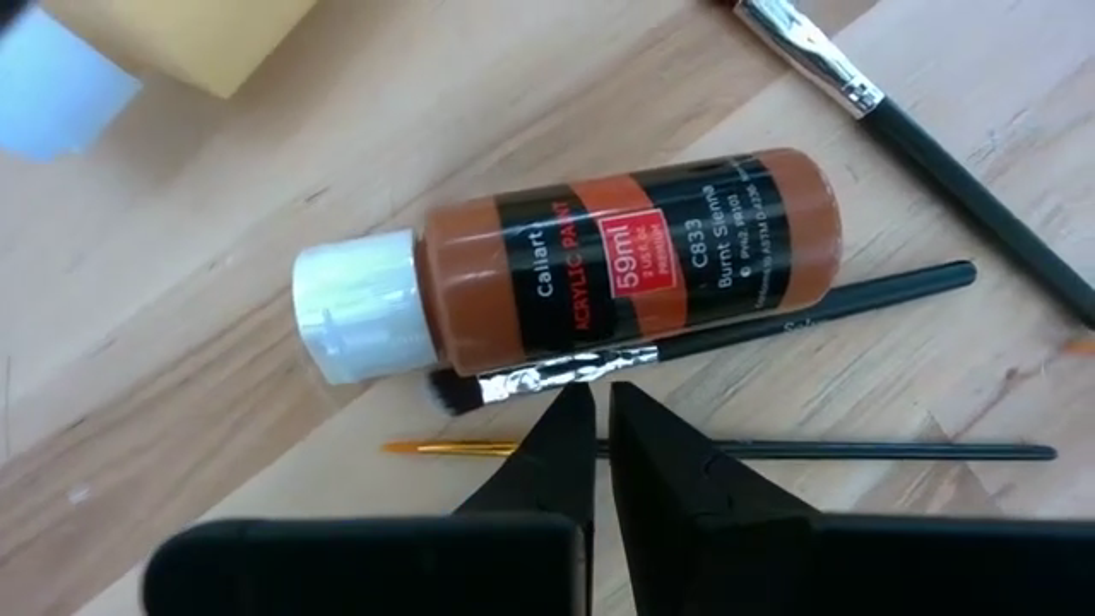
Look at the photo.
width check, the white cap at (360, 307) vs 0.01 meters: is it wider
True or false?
true
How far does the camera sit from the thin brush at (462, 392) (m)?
0.12
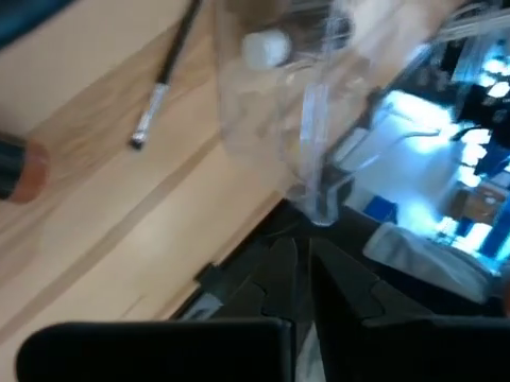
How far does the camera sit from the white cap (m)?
0.24
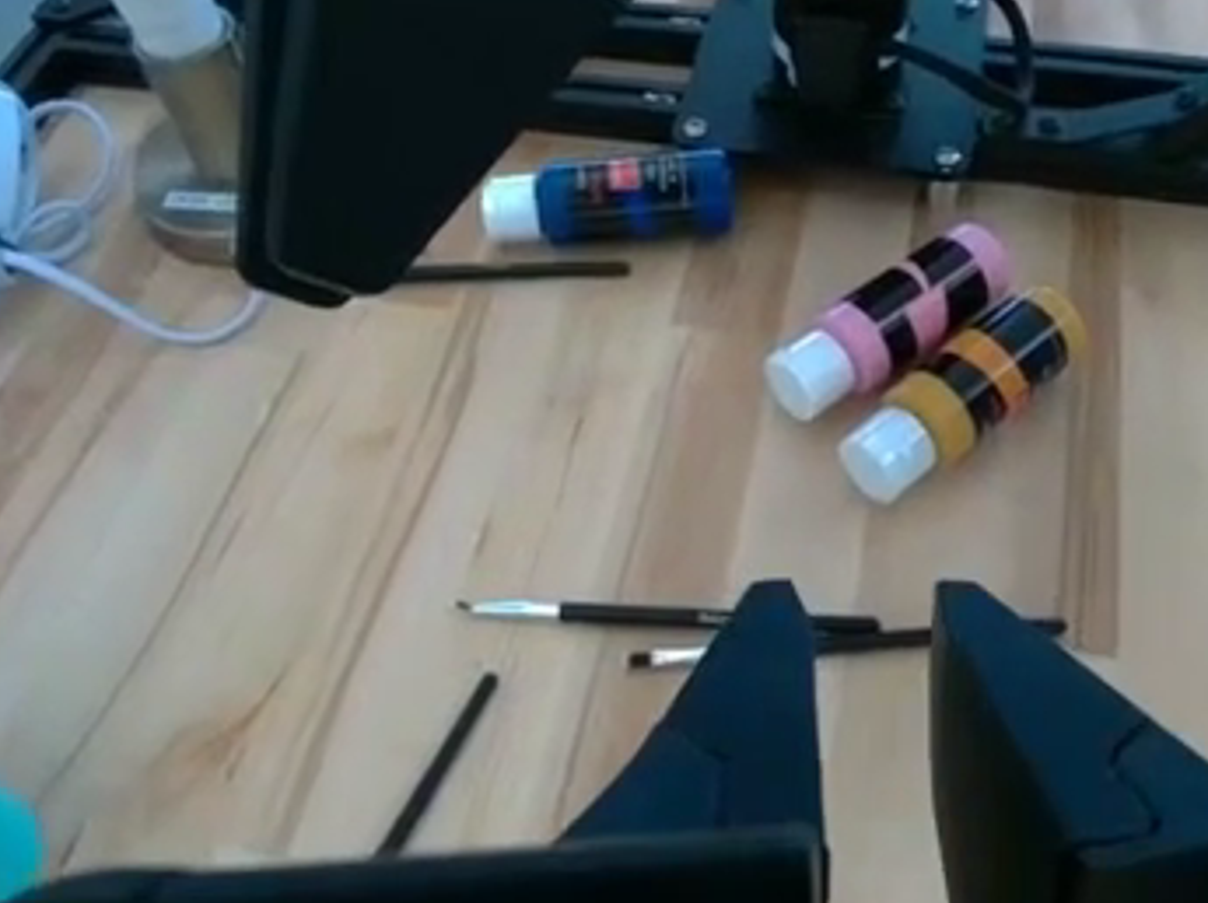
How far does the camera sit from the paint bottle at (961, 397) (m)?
0.39
